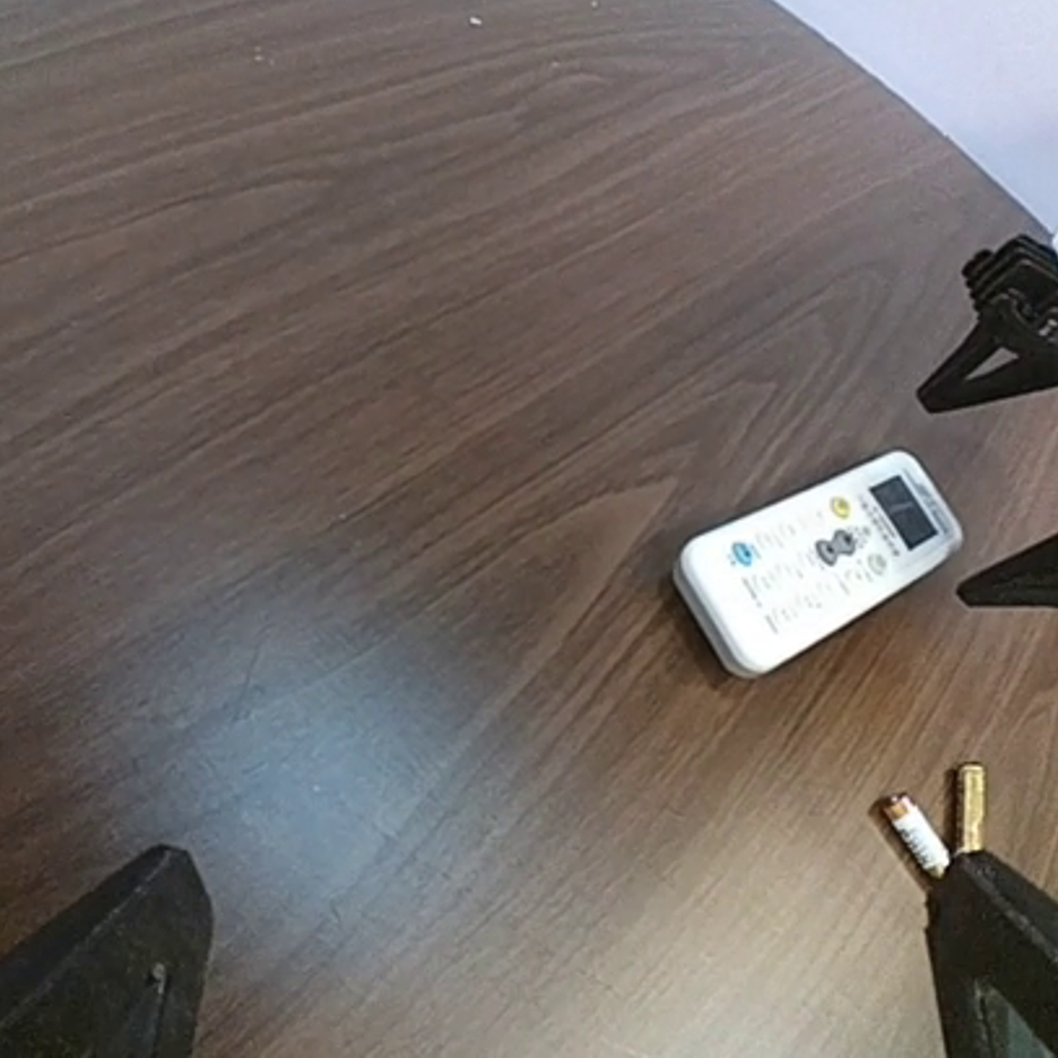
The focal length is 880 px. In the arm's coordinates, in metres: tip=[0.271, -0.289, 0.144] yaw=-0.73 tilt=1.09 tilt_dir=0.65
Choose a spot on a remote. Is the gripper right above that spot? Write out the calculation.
Remote: at (778, 578)
Where the gripper would land: (391, 964)
Error right in the picture: about 0.113 m
Error up in the picture: about 0.124 m
Picture right, in the arm's axes = (cos(yaw), sin(yaw)) = (cos(-0.73), sin(-0.73)) = (0.745, -0.667)
Picture up, in the arm's axes = (-sin(yaw), cos(yaw)) = (0.667, 0.745)
Move = error right * picture right + error up * picture up = 0.113 * (0.745, -0.667) + 0.124 * (0.667, 0.745) = (0.167, 0.017) m
New position = tip + move = (0.271, -0.289) + (0.167, 0.017) = (0.438, -0.272) m
Length of the move = sqrt(0.167^2 + 0.017^2) = 0.168 m
Lined up (within 0.02 m)? 0.168 >= 0.02, so no
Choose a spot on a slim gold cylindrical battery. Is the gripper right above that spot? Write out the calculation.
Slim gold cylindrical battery: at (973, 778)
Where the gripper would land: (391, 964)
Error right in the picture: about 0.203 m
Error up in the picture: about 0.062 m
Picture right, in the arm's axes = (cos(yaw), sin(yaw)) = (cos(-0.73), sin(-0.73)) = (0.745, -0.667)
Picture up, in the arm's axes = (-sin(yaw), cos(yaw)) = (0.667, 0.745)
Move = error right * picture right + error up * picture up = 0.203 * (0.745, -0.667) + 0.062 * (0.667, 0.745) = (0.193, -0.089) m
New position = tip + move = (0.271, -0.289) + (0.193, -0.089) = (0.464, -0.378) m
Length of the move = sqrt(0.193^2 + (-0.089)^2) = 0.213 m
Lined up (within 0.02 m)? 0.213 >= 0.02, so no
